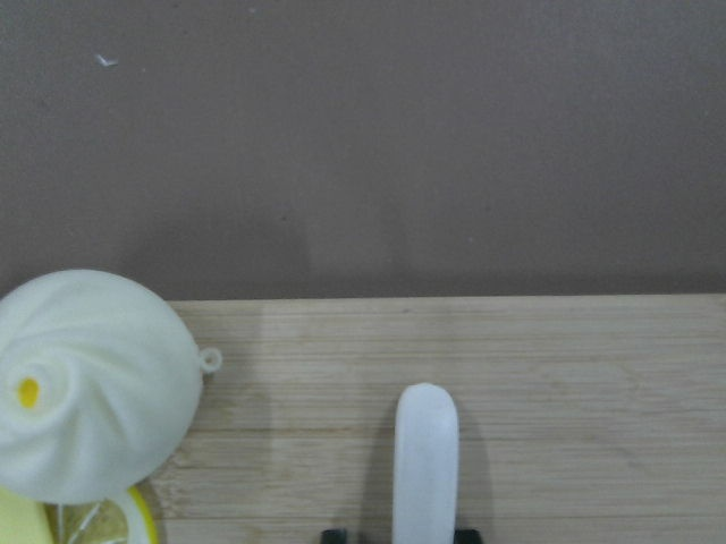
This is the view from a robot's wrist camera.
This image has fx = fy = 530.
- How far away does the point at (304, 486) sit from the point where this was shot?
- 0.154 metres
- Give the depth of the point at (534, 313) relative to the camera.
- 0.157 metres
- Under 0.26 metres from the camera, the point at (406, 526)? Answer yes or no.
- Yes
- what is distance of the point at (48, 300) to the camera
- 0.126 metres
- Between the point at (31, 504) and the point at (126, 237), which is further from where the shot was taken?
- The point at (126, 237)
